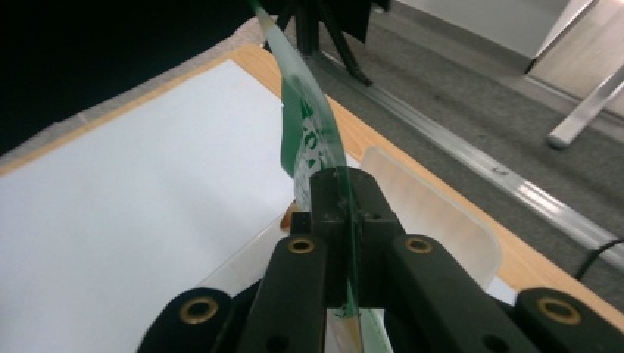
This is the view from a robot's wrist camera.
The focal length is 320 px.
Comparing pixel (47, 116) and pixel (28, 38), the more distant object is pixel (47, 116).
The range from the camera to pixel (529, 80) is 54.1 inches.
Between pixel (495, 47) and pixel (24, 216), the one that lies farther from the camera is pixel (495, 47).
As the crow flies, pixel (371, 46) to pixel (529, 80) is 27.9 inches.
